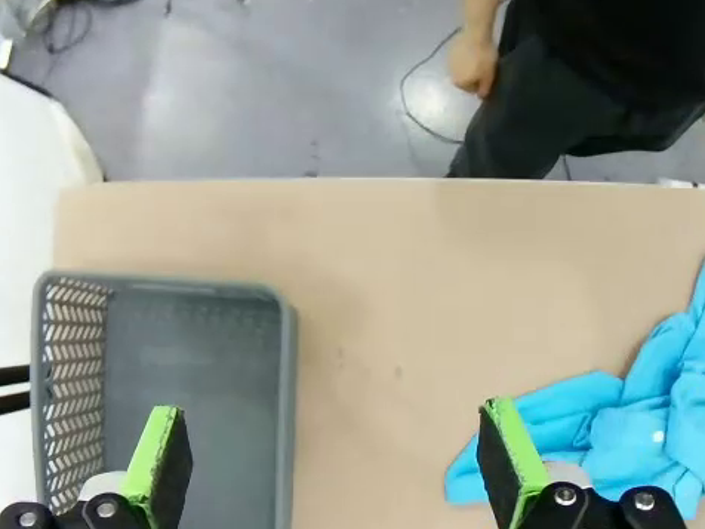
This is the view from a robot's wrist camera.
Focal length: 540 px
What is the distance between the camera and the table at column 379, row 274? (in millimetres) Approximately 518 millimetres
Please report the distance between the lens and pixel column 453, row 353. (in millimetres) Approximately 509 millimetres
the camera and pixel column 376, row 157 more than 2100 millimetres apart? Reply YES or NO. NO
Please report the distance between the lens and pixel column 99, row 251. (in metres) Approximately 0.528 metres
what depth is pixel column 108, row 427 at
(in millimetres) Approximately 508 millimetres
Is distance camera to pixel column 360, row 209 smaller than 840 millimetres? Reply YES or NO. YES
